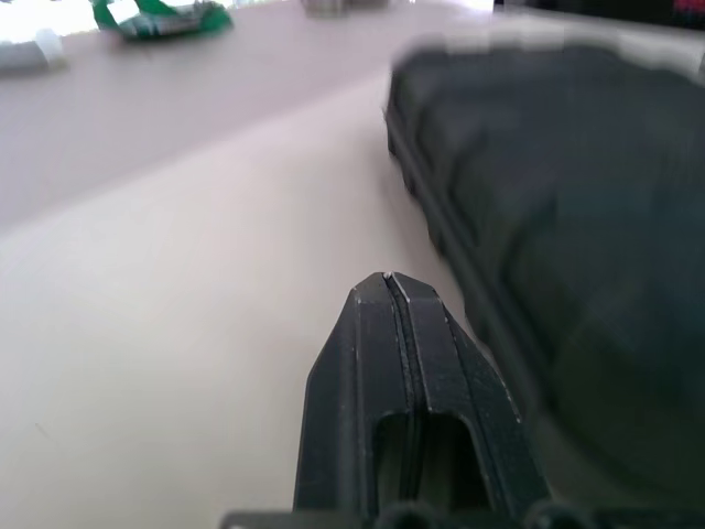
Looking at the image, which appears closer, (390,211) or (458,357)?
(458,357)

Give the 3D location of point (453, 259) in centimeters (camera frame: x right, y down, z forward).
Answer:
(3.6, -0.4, 15.4)

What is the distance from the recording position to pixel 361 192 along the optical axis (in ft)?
0.670

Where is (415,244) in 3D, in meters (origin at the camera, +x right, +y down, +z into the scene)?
(0.026, -0.011, 0.174)

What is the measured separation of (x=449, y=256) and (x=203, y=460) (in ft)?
0.336

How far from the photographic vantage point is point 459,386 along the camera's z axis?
6.2 centimetres

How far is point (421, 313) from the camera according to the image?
73 mm

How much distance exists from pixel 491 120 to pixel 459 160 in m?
0.029

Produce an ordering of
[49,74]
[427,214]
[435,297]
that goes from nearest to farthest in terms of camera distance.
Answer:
[435,297] → [427,214] → [49,74]

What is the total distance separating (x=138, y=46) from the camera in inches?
16.23

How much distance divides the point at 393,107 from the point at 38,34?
0.353m

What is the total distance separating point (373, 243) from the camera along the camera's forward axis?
0.175m

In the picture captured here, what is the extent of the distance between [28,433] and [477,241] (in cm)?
13.7

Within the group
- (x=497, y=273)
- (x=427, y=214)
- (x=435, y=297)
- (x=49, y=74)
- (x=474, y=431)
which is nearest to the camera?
(x=474, y=431)

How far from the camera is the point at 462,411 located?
0.194 ft

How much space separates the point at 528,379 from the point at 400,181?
131mm

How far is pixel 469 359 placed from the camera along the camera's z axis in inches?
2.62

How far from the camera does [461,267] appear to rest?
0.148m

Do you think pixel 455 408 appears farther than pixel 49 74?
No

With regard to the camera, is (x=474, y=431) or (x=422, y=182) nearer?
(x=474, y=431)

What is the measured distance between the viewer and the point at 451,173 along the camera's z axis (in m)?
0.156

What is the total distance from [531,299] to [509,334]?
0.011 meters

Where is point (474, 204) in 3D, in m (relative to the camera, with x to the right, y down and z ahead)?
(0.041, -0.022, 0.143)
